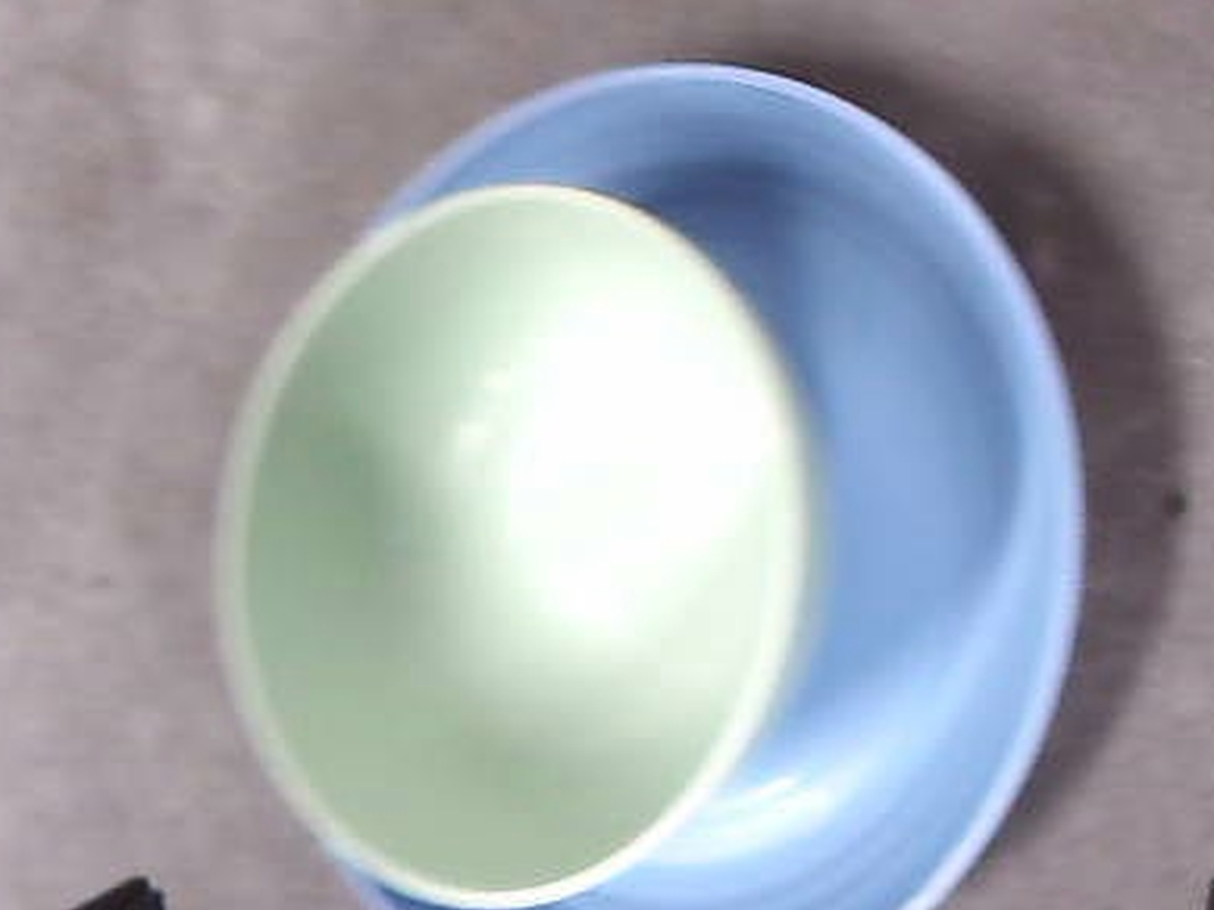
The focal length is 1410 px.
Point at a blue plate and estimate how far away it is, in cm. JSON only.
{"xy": [887, 773], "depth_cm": 28.4}
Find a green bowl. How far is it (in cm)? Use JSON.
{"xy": [517, 526], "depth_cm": 33.2}
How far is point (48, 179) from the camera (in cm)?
42.9
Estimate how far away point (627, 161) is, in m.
0.313
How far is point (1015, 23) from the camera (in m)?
0.283
